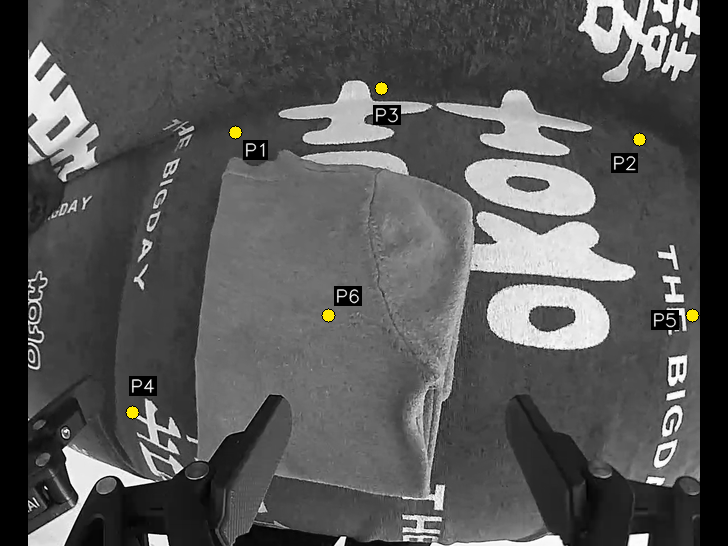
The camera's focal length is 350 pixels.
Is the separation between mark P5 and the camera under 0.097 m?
no
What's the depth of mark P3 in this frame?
0.372 m
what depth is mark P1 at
0.408 m
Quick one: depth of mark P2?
0.314 m
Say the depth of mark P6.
0.263 m
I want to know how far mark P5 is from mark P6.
0.380 m
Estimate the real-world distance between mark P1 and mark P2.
0.524 m
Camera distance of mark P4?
0.336 m
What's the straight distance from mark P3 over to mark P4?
0.498 m
